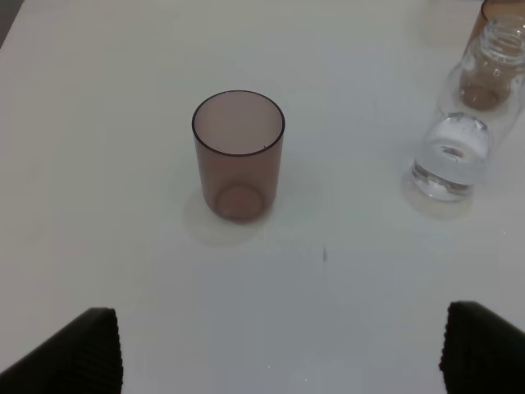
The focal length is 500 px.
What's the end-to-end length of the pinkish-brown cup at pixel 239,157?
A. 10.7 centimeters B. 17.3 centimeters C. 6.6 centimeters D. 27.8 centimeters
A
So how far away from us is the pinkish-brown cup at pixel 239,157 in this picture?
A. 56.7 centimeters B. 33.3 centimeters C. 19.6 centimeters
B
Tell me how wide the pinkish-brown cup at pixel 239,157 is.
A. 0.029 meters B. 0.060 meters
B
